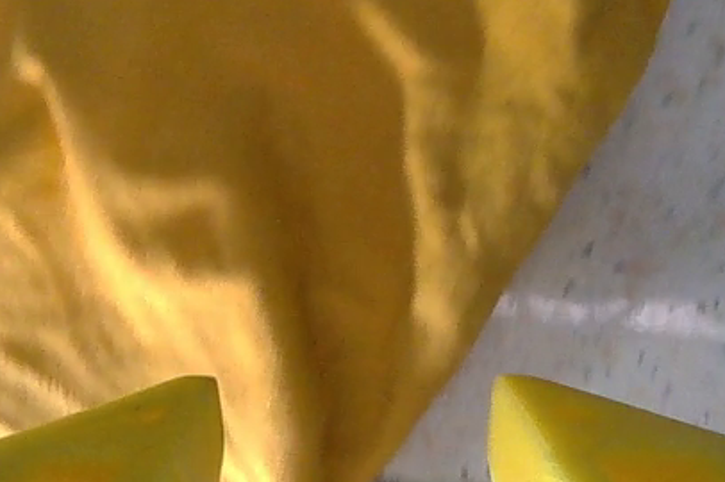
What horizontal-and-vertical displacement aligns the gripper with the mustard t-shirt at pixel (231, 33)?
Left: 0.025 m, then up: 0.031 m

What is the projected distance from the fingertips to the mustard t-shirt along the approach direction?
0.071 m

